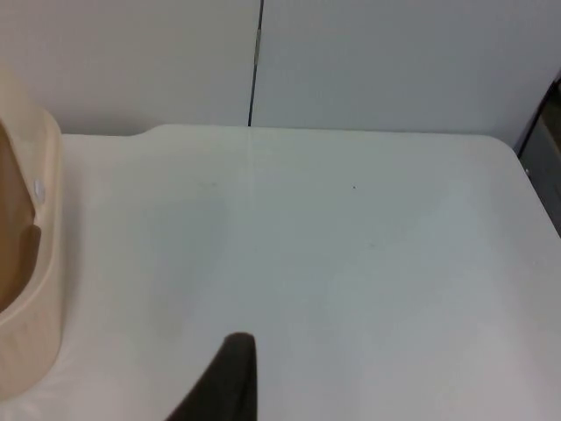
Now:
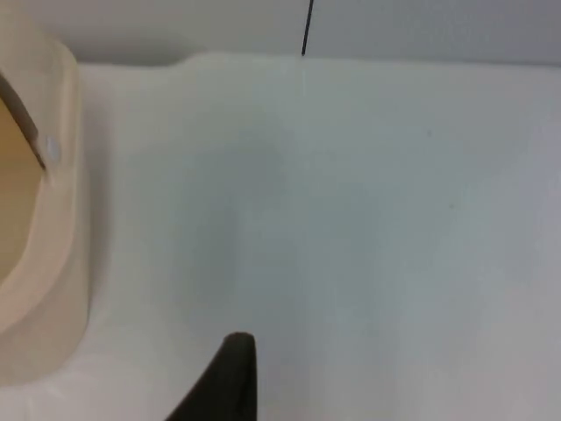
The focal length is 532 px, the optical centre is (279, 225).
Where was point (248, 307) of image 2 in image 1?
[203, 330]
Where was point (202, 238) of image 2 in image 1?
[162, 274]
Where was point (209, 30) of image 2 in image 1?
[168, 105]
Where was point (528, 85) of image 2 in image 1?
[439, 147]
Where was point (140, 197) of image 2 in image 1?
[108, 242]
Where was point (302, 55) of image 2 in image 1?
[248, 125]
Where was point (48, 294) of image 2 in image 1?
[33, 303]
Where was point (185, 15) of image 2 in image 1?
[148, 92]
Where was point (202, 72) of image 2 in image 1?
[162, 139]
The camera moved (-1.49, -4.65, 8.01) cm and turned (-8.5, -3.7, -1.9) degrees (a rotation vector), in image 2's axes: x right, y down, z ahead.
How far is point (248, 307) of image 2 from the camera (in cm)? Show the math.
Same point in image 1: (203, 330)
Lens distortion: small
Corrected for the turn = (203, 330) rotated by (8.5, 3.7, 1.9) degrees = (237, 247)
Parallax in y = 247 - 307 = -60 px
Pixels from centre = 247 - 225 = 22 px
Depth = (focal length × move down - pixels from centre × move ahead) / parallax = (532 × (-4.65) - 22 × 8.01) / (-60) = (-2473.8 - 176.22) / (-60) = -2650.02 / (-60) = 44.2 cm
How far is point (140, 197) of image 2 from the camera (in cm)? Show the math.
Same point in image 1: (108, 242)
Lens distortion: small
Corrected for the turn = (108, 242) rotated by (8.5, 3.7, 1.9) degrees = (145, 158)
Parallax in y = 158 - 197 = -39 px
Pixels from centre = 158 - 225 = -67 px
Depth = (focal length × move down - pixels from centre × move ahead) / parallax = (532 × (-4.65) - (-67) × 8.01) / (-39) = (-2473.8 - (-536.67)) / (-39) = -1937.13 / (-39) = 49.7 cm
